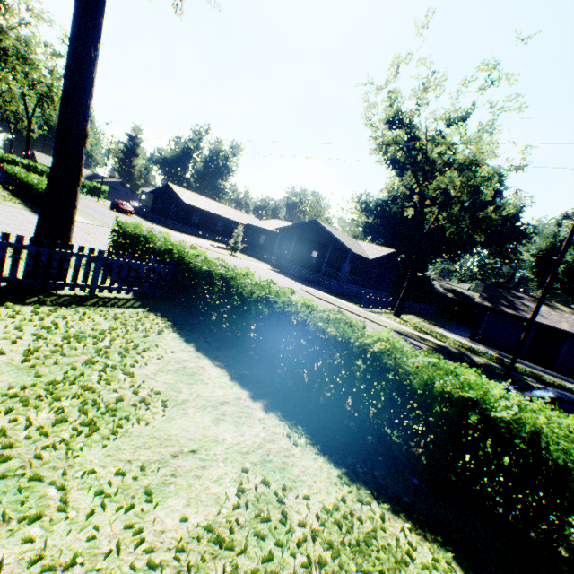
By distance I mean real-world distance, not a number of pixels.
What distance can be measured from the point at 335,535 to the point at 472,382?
3.06m

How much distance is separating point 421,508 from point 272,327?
411 centimetres

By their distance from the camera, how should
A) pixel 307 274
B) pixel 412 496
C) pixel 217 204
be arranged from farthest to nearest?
1. pixel 217 204
2. pixel 307 274
3. pixel 412 496

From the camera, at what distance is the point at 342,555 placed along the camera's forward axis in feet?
9.93

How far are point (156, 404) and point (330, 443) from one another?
2.84m

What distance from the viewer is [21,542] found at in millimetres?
2297

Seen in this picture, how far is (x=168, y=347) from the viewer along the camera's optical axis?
6.30 meters

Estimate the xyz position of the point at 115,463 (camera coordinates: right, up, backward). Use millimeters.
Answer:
(-1929, -1979, -3223)

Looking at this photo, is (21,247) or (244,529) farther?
(21,247)

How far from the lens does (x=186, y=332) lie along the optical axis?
293 inches

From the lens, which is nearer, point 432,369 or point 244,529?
point 244,529

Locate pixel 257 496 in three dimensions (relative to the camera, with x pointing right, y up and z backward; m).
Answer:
(-0.34, -2.43, -3.33)

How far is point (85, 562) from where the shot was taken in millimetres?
2273

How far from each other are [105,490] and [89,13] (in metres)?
9.02

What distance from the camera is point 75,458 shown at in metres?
3.13

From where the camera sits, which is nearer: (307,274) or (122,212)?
(307,274)

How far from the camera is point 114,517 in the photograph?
269cm

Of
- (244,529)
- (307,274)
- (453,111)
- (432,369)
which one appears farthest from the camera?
(307,274)

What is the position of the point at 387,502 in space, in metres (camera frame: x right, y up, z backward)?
(1.39, -2.97, -3.95)

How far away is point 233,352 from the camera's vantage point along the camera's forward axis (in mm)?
7176

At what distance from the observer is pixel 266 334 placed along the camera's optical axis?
670cm

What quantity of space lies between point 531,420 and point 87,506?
541 cm

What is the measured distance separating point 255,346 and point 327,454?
3557mm
